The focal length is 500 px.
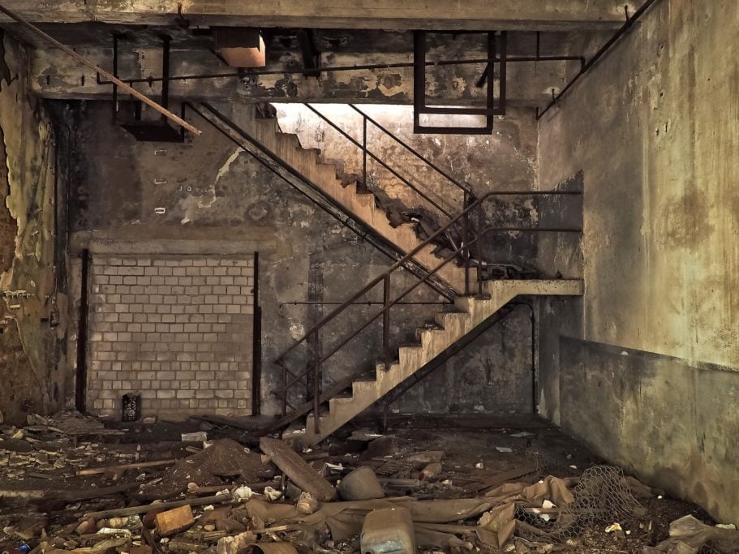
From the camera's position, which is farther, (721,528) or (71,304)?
(71,304)

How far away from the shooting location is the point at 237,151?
25.9ft

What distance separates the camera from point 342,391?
6484 mm

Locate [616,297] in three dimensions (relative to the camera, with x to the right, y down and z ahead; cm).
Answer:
(265, 22, 529)

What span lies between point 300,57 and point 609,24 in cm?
376

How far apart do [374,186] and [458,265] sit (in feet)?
6.53

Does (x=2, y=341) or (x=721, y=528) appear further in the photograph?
(x=2, y=341)

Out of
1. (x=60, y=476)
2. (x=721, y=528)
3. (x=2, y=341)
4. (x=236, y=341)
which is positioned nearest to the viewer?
(x=721, y=528)

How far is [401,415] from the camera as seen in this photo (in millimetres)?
7841

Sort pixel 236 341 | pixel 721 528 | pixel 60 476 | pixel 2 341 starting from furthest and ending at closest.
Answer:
pixel 236 341 → pixel 2 341 → pixel 60 476 → pixel 721 528

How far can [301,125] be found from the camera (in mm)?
8064

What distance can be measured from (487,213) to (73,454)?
259 inches

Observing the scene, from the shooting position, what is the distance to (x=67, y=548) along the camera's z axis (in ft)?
12.3

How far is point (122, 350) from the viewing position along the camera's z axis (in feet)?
25.6

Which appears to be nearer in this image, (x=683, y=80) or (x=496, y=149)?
(x=683, y=80)

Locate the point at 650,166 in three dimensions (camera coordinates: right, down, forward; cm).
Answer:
(267, -105, 467)

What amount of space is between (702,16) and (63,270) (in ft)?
28.0

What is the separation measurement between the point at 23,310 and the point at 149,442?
2.50m

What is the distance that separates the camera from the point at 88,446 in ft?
20.3

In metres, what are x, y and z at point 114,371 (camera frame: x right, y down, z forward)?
(-3.91, 1.46, 7.79)

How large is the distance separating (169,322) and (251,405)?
1.79 metres

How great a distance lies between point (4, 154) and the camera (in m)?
6.53

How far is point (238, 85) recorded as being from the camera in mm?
6828
